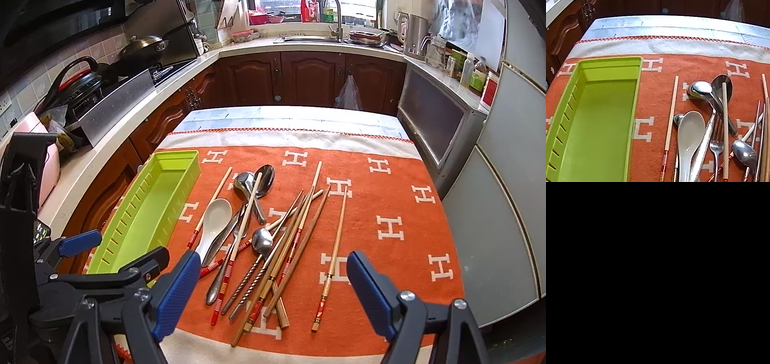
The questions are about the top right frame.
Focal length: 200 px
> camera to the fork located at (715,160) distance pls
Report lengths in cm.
23.9 cm
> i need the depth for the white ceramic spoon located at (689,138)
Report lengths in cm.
25.8 cm
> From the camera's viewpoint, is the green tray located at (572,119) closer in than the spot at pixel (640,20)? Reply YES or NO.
YES
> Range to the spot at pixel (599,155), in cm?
25.2 cm
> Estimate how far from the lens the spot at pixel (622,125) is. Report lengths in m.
0.285 m
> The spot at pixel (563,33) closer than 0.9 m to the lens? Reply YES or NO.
YES
